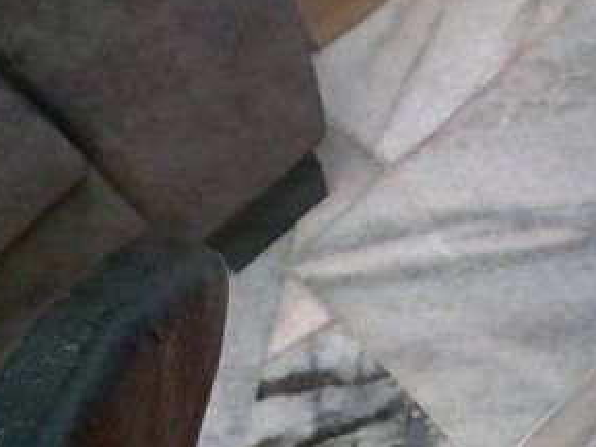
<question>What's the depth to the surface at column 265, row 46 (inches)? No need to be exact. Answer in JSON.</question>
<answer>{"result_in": 26}</answer>
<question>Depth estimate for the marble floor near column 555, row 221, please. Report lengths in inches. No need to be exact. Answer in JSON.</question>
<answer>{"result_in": 28}</answer>
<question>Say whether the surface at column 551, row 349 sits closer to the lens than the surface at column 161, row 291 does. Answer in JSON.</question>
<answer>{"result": false}</answer>
